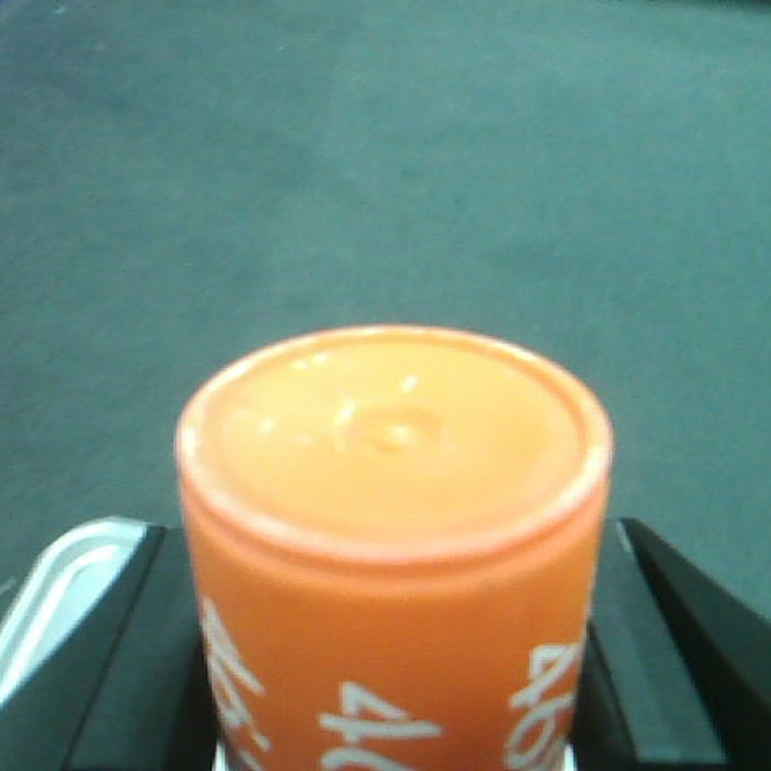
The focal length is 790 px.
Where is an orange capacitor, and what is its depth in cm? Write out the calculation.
Pixel: (394, 485)
Opposite edges: (190, 548), (596, 548)
Span in pixels = 596 - 190 = 406 px
Physical span ≈ 3.9 cm
Distance from the camera = focal length * physical span / span in pixels = 790 * 3.9 / 406 = 7.6 cm
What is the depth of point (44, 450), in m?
0.288
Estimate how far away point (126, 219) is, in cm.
40.2
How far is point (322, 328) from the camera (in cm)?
35.3
